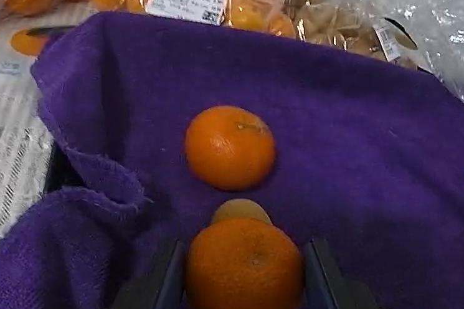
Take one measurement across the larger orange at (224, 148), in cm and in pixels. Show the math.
Actual size ≈ 4.2 cm
Edges: (184, 148), (275, 148)
Apparent size = 275 − 184 = 91 px
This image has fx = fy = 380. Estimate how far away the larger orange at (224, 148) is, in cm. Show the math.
Distance from the camera = focal length × actual size / apparent size = 380 × 4.2 / 91 = 17.5 cm
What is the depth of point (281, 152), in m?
0.213
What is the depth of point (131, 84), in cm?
20.5
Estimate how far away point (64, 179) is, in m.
0.128
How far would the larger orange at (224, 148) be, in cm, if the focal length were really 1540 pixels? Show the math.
Distance from the camera = focal length × actual size / apparent size = 1540 × 4.2 / 91 = 71.1 cm
